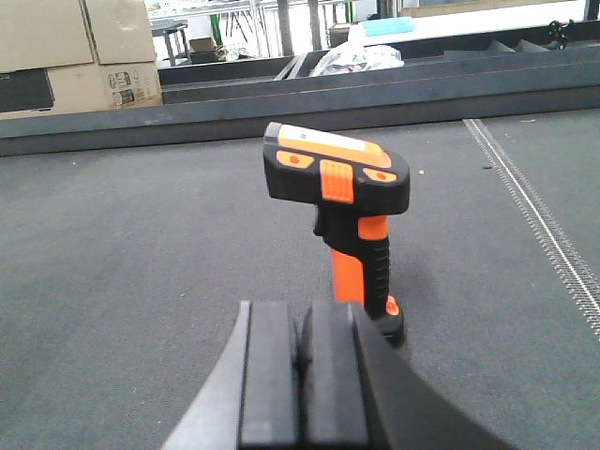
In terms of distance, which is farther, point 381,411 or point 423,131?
point 423,131

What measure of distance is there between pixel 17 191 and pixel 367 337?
85.8cm

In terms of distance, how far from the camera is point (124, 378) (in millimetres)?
384

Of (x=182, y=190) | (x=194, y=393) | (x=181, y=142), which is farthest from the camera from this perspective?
(x=181, y=142)

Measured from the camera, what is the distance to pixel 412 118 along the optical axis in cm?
82.2

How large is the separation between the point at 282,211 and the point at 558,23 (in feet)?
4.70

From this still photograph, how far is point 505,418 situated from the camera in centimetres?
30.7

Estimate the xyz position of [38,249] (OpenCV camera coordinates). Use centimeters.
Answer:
(-33.6, 5.1, 60.3)

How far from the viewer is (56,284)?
1.720 ft

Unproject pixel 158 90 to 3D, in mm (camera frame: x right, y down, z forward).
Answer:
(-339, -295, 1129)

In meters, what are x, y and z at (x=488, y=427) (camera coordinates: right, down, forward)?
(0.125, 0.142, 0.303)

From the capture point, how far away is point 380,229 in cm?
32.3

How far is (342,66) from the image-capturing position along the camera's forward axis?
1.52m

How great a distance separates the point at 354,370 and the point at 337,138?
9.44 inches

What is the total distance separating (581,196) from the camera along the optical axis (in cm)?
53.5

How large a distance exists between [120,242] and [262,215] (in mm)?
185

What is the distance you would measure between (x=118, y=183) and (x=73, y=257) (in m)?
0.23

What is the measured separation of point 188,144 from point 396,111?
39.8cm

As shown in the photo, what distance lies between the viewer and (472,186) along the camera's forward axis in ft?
1.95

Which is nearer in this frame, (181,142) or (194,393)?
(194,393)

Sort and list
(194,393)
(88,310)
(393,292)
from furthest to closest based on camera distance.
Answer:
(88,310), (393,292), (194,393)

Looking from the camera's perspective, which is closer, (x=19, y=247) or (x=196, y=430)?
(x=196, y=430)

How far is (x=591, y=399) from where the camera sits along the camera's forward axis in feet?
1.02
